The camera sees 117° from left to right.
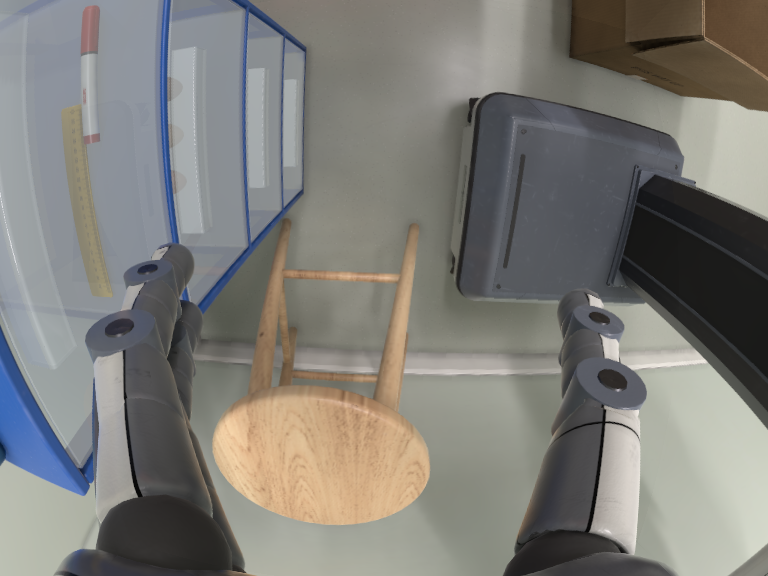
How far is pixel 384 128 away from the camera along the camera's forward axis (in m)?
0.884

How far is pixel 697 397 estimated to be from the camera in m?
0.971

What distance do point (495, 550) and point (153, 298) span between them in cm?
78.4

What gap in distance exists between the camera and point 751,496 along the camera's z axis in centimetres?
56.8

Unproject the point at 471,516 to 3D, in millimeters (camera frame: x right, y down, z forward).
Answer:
(184, 482, 676)

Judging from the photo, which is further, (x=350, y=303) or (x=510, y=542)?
(x=350, y=303)

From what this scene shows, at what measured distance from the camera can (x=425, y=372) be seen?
110.4 centimetres

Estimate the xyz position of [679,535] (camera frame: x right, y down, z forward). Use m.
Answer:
(0.690, 0.578, 0.545)

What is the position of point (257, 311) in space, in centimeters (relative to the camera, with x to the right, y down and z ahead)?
(-39.2, 7.3, 111.7)

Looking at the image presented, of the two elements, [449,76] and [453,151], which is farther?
[453,151]

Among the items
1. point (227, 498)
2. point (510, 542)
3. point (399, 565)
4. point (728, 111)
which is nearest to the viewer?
point (399, 565)

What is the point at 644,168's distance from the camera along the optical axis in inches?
25.96

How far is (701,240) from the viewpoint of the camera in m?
0.489

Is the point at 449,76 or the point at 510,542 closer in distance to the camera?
the point at 510,542

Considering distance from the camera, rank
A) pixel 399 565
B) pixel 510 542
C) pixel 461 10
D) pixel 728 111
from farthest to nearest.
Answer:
pixel 728 111 → pixel 461 10 → pixel 510 542 → pixel 399 565

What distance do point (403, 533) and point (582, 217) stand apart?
75.5 cm

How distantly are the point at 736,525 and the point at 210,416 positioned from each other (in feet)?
4.710

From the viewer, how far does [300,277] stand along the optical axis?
30.61 inches

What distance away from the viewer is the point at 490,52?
79.1cm

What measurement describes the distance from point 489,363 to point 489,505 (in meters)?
0.515

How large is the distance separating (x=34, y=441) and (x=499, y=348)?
47.43 inches

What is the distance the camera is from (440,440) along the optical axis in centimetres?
87.5

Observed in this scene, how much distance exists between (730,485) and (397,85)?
1.428m
